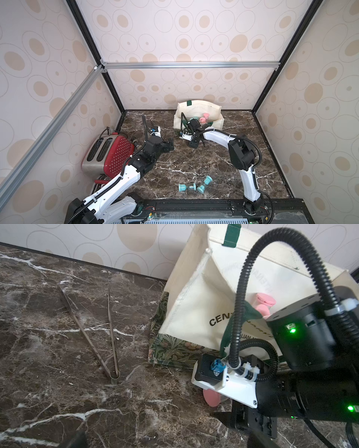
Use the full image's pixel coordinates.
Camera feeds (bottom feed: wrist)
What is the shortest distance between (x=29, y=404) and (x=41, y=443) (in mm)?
59

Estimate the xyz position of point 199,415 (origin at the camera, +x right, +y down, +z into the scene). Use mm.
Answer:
(38, 145, 324)

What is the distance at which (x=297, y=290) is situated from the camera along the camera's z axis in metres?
0.382

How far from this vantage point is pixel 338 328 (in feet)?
0.499

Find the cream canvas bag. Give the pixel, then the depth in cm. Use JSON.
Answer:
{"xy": [201, 300], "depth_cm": 24.6}

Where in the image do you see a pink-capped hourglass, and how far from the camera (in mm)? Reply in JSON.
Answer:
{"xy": [213, 398], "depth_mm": 324}

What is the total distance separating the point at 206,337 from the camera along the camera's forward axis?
0.995 ft

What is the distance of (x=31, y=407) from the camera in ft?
0.757

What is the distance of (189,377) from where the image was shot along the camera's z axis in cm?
36.4

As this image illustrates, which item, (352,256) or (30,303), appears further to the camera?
(352,256)

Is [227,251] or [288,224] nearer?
[227,251]

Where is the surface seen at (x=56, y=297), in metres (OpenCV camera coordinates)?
(-0.270, -0.079, 0.352)

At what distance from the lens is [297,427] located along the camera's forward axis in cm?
39.5

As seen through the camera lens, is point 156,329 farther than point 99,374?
Yes

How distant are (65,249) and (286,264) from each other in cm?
54.2

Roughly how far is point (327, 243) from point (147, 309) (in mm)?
585

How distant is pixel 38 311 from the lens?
0.320 metres

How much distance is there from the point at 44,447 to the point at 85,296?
0.950 feet

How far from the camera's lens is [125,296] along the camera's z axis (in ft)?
1.416
